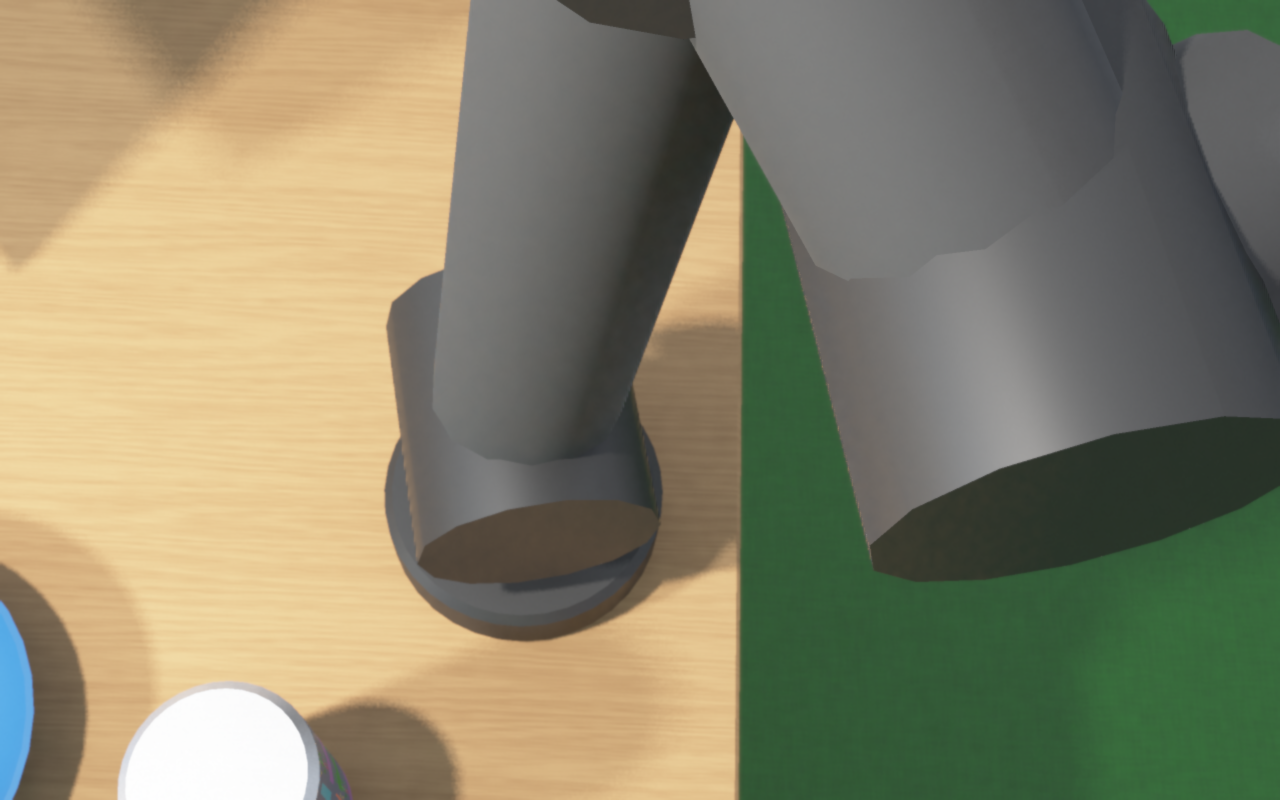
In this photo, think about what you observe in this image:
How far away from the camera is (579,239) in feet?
1.357

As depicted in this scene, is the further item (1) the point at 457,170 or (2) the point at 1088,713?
(2) the point at 1088,713

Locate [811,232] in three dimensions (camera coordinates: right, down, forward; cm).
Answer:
(3.7, -3.6, 32.3)

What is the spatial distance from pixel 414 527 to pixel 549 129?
26.1 centimetres

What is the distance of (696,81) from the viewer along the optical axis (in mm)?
354

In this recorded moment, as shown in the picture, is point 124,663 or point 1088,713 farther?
point 1088,713

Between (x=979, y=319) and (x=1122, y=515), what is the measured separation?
69 millimetres

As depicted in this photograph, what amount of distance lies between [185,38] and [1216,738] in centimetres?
123.7

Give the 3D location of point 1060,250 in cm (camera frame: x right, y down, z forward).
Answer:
(8.2, -2.9, 29.5)

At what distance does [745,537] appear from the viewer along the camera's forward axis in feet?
5.283

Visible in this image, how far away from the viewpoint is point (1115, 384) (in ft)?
0.932

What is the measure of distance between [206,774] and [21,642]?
0.140 metres

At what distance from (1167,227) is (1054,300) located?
0.098 ft

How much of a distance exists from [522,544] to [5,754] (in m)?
0.249

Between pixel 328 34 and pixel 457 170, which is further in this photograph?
pixel 328 34

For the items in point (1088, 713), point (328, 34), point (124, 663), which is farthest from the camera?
point (1088, 713)

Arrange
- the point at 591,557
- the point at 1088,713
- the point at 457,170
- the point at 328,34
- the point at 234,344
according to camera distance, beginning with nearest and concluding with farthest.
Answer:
1. the point at 457,170
2. the point at 591,557
3. the point at 234,344
4. the point at 328,34
5. the point at 1088,713

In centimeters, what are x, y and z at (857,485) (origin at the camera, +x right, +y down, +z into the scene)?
(4.7, 1.8, 32.3)

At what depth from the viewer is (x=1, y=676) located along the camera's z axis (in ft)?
2.163

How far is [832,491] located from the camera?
163.6 cm

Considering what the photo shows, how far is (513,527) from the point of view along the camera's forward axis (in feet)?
1.885

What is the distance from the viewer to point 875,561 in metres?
0.333

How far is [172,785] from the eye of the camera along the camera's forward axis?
1.831 ft
